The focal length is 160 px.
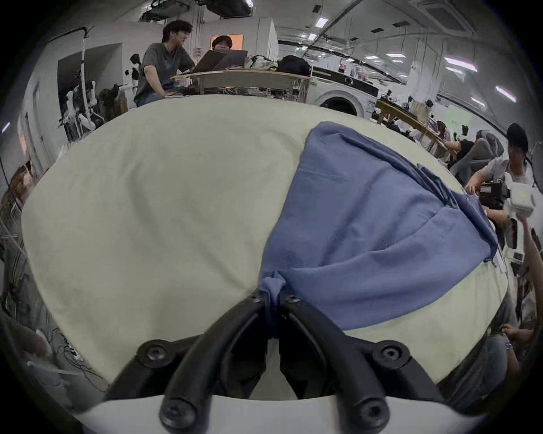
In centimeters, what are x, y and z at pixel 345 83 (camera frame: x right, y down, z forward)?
(56.0, -101.8, 85.5)

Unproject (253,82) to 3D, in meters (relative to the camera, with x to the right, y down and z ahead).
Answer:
(-0.136, -1.021, 0.934)

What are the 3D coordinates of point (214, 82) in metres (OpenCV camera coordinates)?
(-0.457, -1.082, 0.931)

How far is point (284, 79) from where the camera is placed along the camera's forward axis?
88.2 centimetres

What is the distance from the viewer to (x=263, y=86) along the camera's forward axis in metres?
0.99

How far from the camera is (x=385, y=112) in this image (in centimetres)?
97.2

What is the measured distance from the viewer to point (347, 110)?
104.3 centimetres

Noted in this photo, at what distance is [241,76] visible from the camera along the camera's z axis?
851mm

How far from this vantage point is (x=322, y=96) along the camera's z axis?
0.98 meters

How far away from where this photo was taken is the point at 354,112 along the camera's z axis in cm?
104.3

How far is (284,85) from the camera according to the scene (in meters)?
0.96

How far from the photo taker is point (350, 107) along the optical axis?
3.333 ft
